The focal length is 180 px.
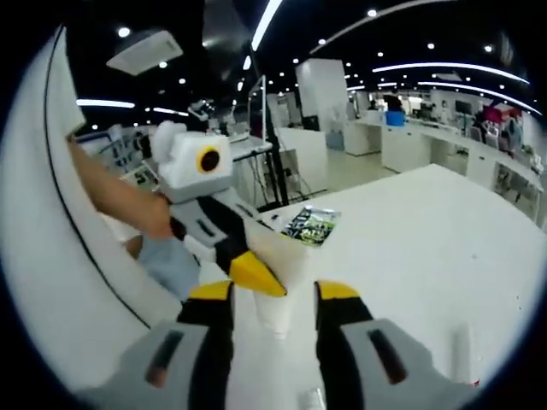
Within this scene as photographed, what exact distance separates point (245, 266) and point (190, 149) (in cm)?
11.0

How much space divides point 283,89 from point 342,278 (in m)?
5.605

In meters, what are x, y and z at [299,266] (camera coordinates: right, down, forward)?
(0.017, 0.044, 0.118)

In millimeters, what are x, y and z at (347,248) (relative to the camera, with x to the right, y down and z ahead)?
(157, 97, 356)

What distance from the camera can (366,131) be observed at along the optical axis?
3100mm

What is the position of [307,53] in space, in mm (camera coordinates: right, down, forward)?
(815, -3754, 3262)

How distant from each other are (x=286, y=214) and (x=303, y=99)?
15.818 feet

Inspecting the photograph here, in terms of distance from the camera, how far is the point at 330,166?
2955mm

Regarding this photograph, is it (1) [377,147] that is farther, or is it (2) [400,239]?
(1) [377,147]

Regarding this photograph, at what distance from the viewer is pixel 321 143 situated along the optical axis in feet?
6.358

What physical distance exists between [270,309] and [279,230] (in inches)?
12.21

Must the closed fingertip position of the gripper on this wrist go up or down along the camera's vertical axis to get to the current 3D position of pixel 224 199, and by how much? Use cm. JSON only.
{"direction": "up", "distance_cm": 5.9}

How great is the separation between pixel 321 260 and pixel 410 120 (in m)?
4.880

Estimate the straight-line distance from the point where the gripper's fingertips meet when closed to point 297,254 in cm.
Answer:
2.4

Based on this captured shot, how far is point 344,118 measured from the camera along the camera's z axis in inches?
132.13

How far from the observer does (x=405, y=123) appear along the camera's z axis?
240.7 centimetres

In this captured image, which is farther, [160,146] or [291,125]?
[291,125]

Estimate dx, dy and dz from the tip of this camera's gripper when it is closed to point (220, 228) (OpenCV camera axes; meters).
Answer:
(-0.059, -0.033, 0.026)

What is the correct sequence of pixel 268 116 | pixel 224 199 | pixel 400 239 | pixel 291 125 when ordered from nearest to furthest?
pixel 224 199 < pixel 400 239 < pixel 268 116 < pixel 291 125

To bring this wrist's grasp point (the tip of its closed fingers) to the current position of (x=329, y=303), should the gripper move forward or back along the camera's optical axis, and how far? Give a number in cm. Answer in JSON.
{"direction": "back", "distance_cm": 5.2}

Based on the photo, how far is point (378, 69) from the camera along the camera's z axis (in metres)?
3.563

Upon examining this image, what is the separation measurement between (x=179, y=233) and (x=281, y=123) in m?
5.446

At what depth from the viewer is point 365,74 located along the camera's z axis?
385.5 cm

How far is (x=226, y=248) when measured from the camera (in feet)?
0.449

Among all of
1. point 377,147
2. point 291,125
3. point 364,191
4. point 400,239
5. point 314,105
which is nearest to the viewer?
point 400,239

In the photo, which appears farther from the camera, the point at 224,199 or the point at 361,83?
the point at 361,83

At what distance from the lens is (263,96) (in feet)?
1.616
